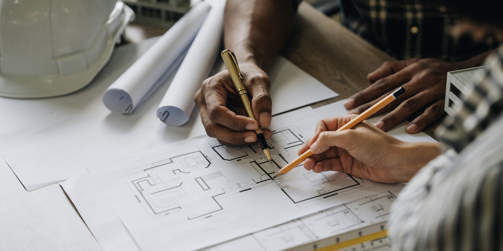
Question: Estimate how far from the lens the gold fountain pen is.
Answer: 24.9 inches

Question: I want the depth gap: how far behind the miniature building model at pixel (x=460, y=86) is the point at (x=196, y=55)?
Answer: 5.9 inches

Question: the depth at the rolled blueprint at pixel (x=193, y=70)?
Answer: 27.9 inches

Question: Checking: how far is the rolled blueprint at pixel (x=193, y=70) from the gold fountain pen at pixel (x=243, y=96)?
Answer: 4.3 inches

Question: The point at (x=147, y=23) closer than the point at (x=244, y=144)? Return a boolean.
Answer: false

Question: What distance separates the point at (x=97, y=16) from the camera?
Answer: 29.1 inches

